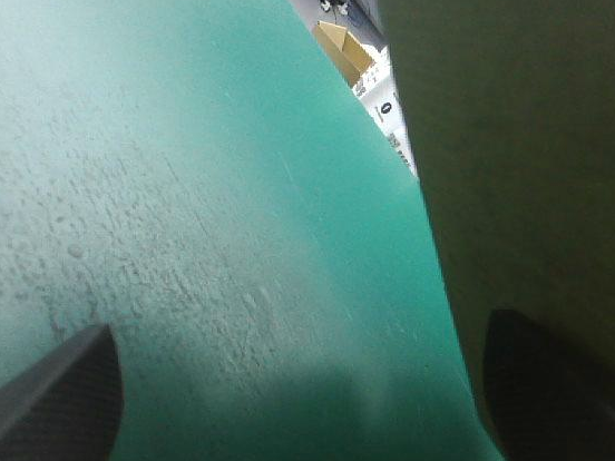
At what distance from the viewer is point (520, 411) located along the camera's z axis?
0.346 ft

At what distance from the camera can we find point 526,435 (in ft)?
0.34

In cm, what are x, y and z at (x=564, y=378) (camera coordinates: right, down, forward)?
(4.1, 2.3, 9.0)

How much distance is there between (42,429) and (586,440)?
8.2cm

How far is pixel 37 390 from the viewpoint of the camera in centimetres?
8.8

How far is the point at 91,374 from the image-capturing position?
10.4 centimetres

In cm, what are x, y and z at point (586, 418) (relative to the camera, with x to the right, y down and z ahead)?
(4.1, 2.8, 8.4)

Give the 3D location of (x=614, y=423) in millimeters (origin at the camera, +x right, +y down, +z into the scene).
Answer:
(41, 26, 77)

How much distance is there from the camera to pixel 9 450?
0.253 ft

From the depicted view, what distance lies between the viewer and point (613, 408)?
0.08m

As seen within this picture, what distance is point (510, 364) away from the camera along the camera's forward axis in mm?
108

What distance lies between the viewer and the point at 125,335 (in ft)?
0.45

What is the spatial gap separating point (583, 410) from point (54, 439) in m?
0.08

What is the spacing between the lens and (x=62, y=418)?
9.3 cm

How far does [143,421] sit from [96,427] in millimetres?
23

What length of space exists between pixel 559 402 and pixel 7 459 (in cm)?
8.3
